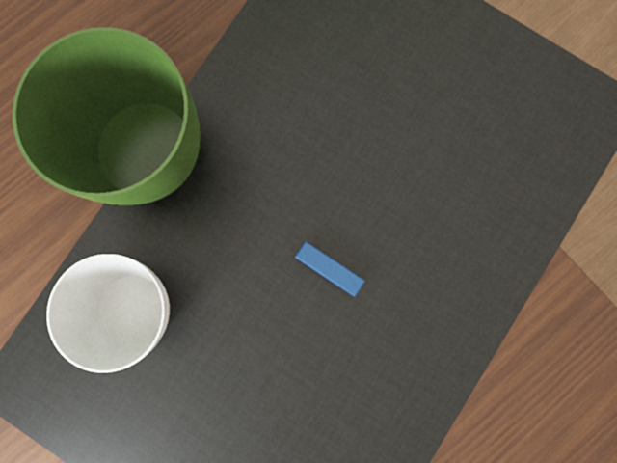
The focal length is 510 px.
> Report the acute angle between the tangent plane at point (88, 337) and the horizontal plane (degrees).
73°
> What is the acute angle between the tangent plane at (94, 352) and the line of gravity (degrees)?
14°
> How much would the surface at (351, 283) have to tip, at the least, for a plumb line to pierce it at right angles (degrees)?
0°
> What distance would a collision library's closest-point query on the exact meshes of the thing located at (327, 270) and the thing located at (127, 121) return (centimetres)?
10.3 cm
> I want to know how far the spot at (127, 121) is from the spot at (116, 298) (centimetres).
14.5 cm
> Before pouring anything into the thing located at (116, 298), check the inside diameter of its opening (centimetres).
7.8 cm
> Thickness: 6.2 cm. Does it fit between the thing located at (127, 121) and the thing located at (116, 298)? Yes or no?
no
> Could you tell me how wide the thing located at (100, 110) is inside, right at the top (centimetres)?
10.7 cm
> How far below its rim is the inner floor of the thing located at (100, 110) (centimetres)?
9.2 cm
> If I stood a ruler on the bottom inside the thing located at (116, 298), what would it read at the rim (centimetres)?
5.3 cm
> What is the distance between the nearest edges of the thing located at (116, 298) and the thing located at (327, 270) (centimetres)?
10.0 cm
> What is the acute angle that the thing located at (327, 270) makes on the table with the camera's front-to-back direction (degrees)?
57°
